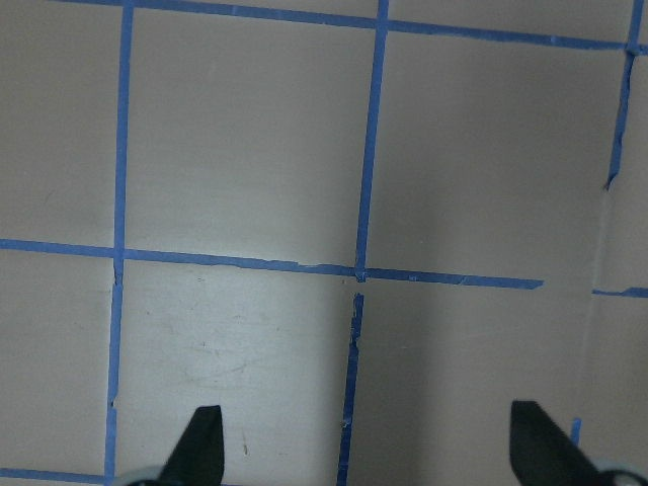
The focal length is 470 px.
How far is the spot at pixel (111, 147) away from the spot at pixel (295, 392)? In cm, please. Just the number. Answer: 30.5
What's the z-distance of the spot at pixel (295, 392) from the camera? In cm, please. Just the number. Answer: 48.5
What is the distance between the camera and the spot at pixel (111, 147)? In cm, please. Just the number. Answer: 45.7
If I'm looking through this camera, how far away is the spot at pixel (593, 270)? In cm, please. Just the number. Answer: 47.9
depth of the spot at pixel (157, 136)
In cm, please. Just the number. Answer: 45.7
